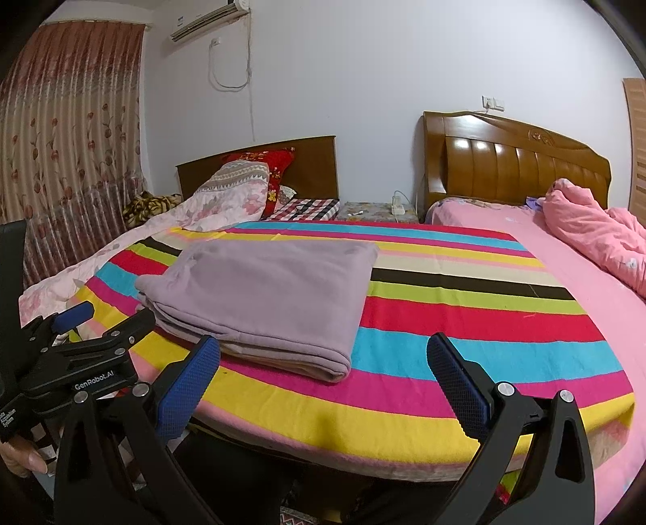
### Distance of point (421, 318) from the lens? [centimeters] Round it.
29 centimeters

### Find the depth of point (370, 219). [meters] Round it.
1.36 meters

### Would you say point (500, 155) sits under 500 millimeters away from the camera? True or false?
False

